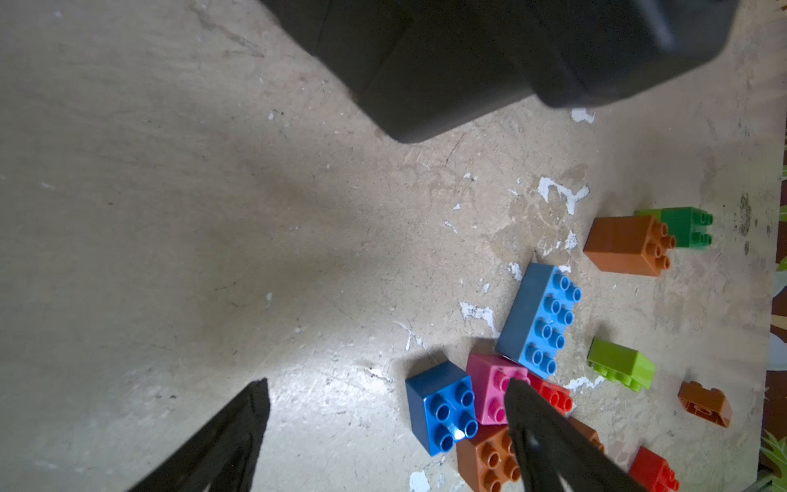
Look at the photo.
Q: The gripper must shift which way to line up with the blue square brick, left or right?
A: right
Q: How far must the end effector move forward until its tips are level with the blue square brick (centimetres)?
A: 2.8
